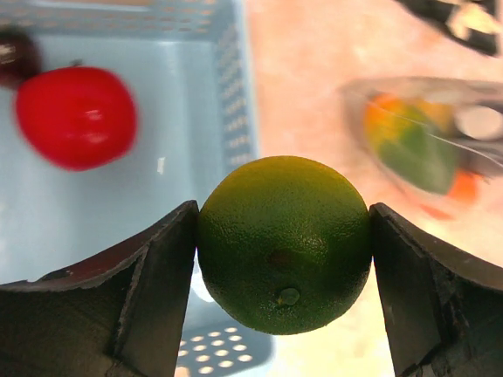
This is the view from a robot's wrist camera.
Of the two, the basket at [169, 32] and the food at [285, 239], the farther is the basket.
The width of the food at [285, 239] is 6.3 centimeters.
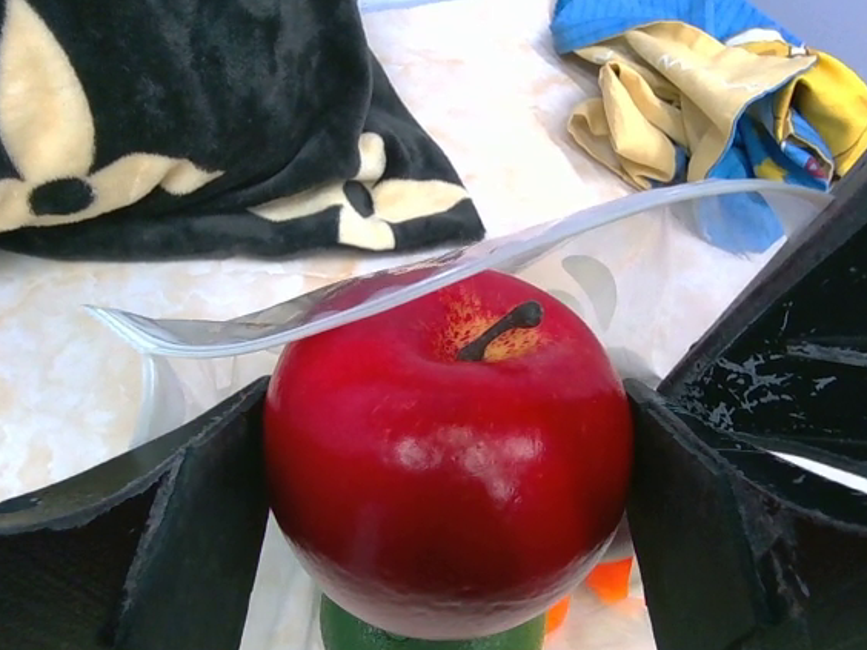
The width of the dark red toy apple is 7.3 centimeters.
